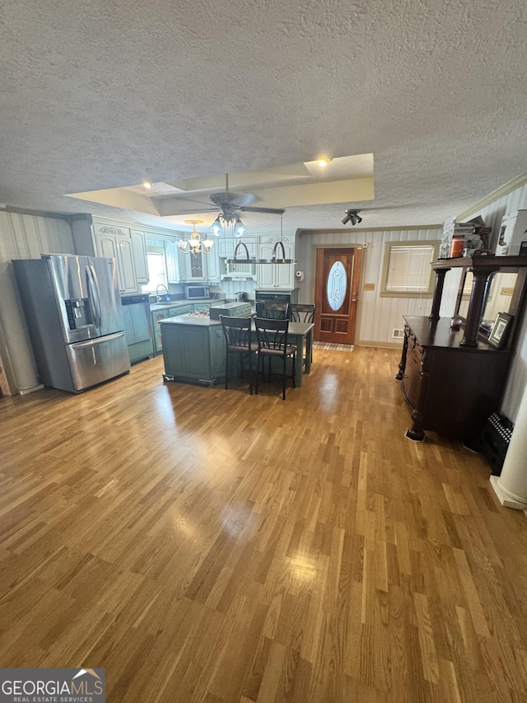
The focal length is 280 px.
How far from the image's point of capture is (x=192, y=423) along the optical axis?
9.80ft

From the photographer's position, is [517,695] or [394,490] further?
[394,490]

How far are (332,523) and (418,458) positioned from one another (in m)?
1.11

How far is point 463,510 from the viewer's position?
1894 mm

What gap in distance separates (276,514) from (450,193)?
3497mm

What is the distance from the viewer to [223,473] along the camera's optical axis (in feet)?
7.39

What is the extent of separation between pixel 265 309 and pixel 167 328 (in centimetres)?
162

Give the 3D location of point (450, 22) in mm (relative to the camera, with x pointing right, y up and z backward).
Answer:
(590, 1040, -887)

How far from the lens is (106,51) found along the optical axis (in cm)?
102

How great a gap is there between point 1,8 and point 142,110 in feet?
2.14

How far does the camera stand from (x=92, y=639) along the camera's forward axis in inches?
48.5

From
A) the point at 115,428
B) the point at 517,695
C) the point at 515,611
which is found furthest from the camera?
the point at 115,428

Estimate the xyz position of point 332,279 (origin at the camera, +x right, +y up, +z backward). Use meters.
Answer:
(1.47, 1.54, -6.01)

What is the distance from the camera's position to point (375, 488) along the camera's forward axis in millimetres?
2098

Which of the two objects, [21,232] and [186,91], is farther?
[21,232]

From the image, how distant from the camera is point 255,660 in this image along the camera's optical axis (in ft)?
3.83

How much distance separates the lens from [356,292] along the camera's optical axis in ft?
19.2

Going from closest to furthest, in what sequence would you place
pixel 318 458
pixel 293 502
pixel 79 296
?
1. pixel 293 502
2. pixel 318 458
3. pixel 79 296

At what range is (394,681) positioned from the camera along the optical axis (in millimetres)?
1104

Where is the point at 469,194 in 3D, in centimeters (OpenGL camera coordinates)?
(218, 166, -296)

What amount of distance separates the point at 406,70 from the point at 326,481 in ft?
7.77

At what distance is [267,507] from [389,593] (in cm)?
81

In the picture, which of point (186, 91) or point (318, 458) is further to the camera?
point (318, 458)
